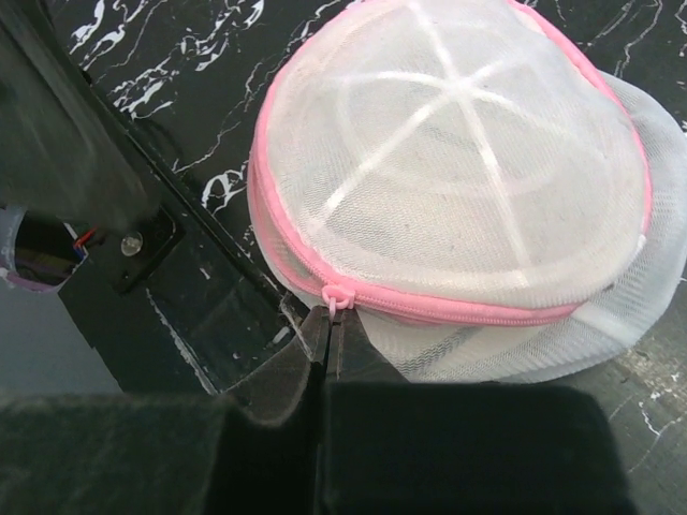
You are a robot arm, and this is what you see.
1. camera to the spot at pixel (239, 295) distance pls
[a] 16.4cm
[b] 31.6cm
[b] 31.6cm
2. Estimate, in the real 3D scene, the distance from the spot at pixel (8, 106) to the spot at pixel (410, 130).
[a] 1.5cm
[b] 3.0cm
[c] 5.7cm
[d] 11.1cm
[d] 11.1cm
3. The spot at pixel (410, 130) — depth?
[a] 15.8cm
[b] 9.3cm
[a] 15.8cm
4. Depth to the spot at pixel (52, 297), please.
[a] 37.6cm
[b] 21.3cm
[a] 37.6cm
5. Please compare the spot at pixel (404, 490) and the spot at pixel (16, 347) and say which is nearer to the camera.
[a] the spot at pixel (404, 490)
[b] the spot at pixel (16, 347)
[a] the spot at pixel (404, 490)
